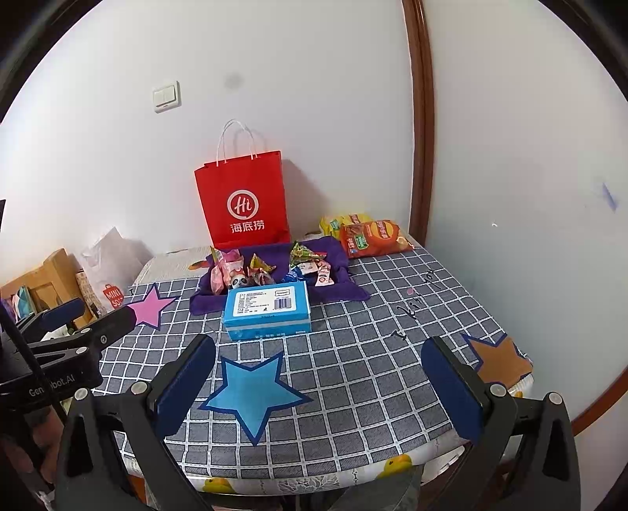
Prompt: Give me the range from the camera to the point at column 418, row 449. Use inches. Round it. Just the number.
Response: 9

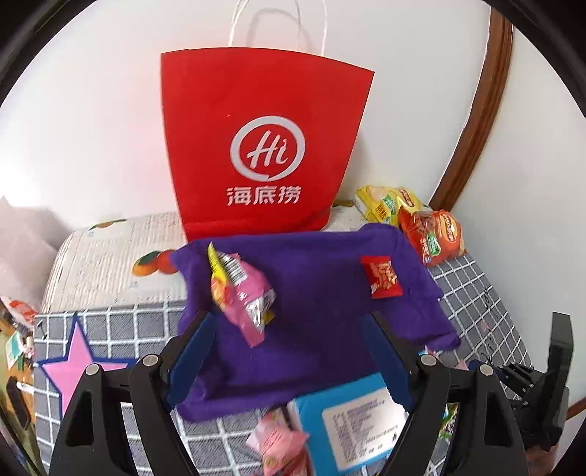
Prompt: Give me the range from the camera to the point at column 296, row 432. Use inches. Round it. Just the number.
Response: 6

